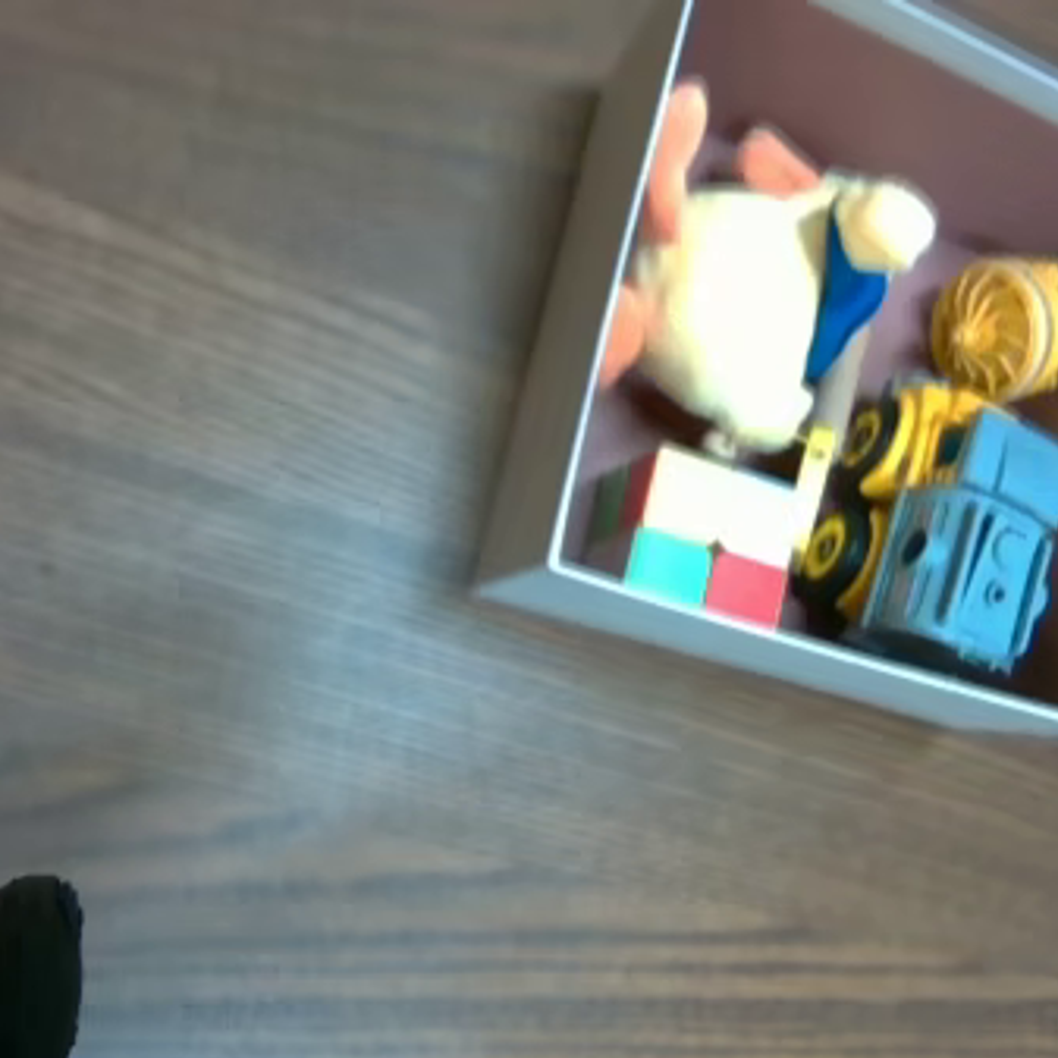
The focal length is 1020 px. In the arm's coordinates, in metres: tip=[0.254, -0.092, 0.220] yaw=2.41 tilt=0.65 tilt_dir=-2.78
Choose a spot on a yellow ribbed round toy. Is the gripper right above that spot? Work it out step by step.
Yellow ribbed round toy: at (1009, 309)
Going straight down, the gripper lands at: (330, 755)
Error right in the image ≈ 0.220 m
Error up in the image ≈ 0.155 m
Image right, in the arm's axes = (cos(yaw), sin(yaw)) = (cos(2.41), sin(2.41)) = (-0.744, 0.668)
Image up, in the arm's axes = (-sin(yaw), cos(yaw)) = (-0.668, -0.744)
Move = error right · image right + error up · image up = 0.220 · (-0.744, 0.668) + 0.155 · (-0.668, -0.744) = (-0.267, 0.032) m
Target = tip + move = (0.254, -0.092) + (-0.267, 0.032) = (-0.013, -0.060) m
Distance to move = √((-0.267)² + 0.032²) = 0.269 m
Lined up (within 0.02 m)? 0.269 ≥ 0.02, so no
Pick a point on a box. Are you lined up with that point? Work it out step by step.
Box: at (890, 89)
Going straight down, the gripper lands at: (330, 755)
Error right in the image ≈ 0.158 m
Error up in the image ≈ 0.212 m
Image right, in the arm's axes = (cos(yaw), sin(yaw)) = (cos(2.41), sin(2.41)) = (-0.744, 0.668)
Image up, in the arm's axes = (-sin(yaw), cos(yaw)) = (-0.668, -0.744)
Move = error right · image right + error up · image up = 0.158 · (-0.744, 0.668) + 0.212 · (-0.668, -0.744) = (-0.259, -0.052) m
Target = tip + move = (0.254, -0.092) + (-0.259, -0.052) = (-0.005, -0.144) m
Distance to move = √((-0.259)² + (-0.052)²) = 0.264 m
Lined up (within 0.02 m)? 0.264 ≥ 0.02, so no
